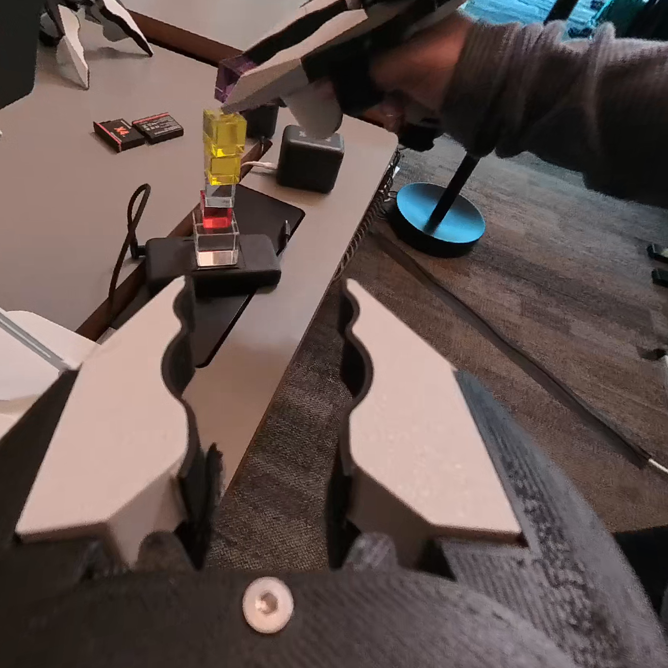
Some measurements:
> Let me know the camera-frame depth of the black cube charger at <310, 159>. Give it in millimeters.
Maybe 490 mm.
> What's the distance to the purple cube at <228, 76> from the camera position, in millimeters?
Its depth is about 258 mm.
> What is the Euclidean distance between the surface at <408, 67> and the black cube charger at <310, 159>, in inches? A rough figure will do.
Looks like 10 in.
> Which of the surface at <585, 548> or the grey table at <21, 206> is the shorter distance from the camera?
the surface at <585, 548>
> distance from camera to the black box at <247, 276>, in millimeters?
Depth: 392 mm.
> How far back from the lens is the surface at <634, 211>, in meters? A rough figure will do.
The depth is 2.29 m.
